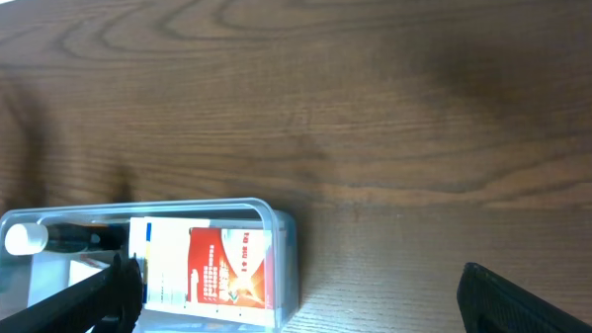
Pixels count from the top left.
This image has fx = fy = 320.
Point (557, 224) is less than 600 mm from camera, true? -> yes
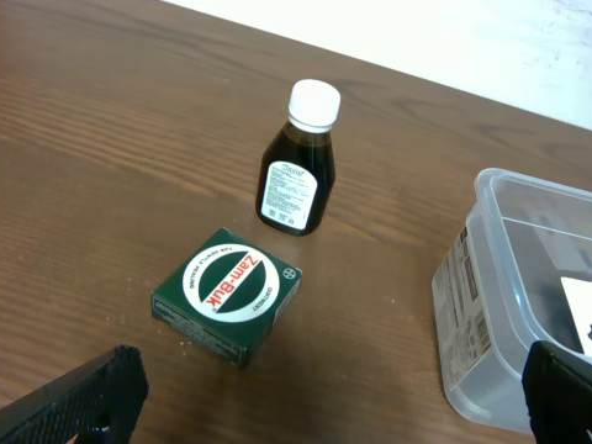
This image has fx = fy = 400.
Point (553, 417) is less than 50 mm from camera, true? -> no
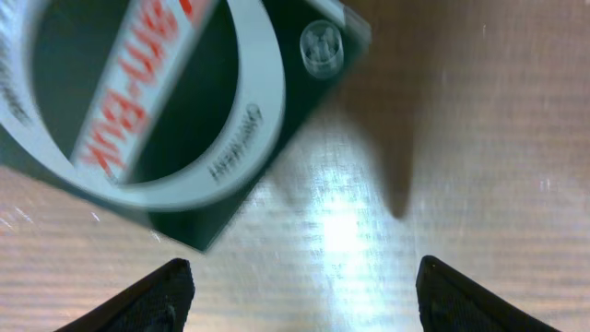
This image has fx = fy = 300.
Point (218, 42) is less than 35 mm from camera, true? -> no
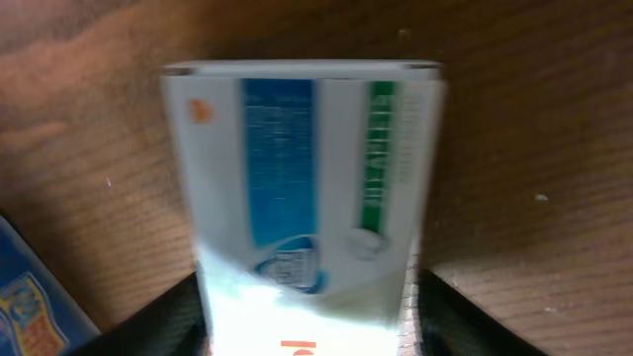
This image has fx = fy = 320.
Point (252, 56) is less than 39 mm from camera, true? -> no
